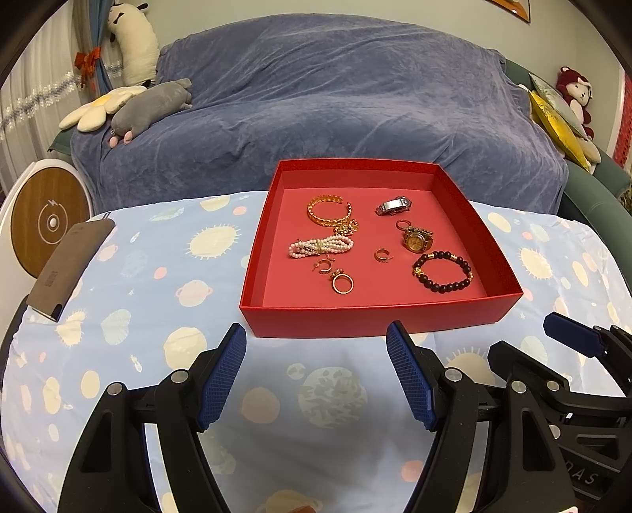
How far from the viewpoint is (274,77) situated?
82.8cm

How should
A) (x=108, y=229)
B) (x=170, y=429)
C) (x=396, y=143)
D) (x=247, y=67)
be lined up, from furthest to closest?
(x=247, y=67), (x=396, y=143), (x=108, y=229), (x=170, y=429)

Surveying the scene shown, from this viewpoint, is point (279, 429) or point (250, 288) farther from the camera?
point (250, 288)

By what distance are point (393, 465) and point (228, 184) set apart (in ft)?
2.70

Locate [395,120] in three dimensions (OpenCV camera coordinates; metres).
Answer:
(0.244, -0.455, 0.642)

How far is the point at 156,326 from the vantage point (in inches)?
7.91

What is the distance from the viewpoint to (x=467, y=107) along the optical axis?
2.527 ft

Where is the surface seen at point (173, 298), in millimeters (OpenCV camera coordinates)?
(-152, 34, 224)

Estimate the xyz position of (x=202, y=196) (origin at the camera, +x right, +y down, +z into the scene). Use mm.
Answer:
(-400, -241, 765)

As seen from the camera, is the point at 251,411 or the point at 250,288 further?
the point at 250,288

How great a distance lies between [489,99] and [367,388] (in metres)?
1.36

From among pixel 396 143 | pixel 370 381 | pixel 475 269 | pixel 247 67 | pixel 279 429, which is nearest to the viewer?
pixel 279 429

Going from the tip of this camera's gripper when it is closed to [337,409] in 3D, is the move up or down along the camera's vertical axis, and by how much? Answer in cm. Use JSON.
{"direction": "down", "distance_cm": 7.2}

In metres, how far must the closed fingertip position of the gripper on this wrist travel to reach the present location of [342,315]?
0.04

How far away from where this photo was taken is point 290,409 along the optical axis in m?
0.16

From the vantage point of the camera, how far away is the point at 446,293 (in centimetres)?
22.3

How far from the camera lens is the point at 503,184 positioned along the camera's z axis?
2.210ft

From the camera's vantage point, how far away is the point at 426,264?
24.8 centimetres

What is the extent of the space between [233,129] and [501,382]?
855 mm

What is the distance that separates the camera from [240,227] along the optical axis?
297 mm

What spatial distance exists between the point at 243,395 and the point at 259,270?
0.361 ft

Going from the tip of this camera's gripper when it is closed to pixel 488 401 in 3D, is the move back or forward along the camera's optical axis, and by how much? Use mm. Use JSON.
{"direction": "back", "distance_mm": 72}

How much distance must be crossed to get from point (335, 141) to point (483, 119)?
68.6cm

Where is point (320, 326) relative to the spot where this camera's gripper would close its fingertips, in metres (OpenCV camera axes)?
(0.002, 0.011, 0.050)

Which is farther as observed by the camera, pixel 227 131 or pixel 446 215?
pixel 227 131

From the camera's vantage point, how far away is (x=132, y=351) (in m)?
0.18

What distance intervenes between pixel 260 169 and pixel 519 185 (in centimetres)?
95.5
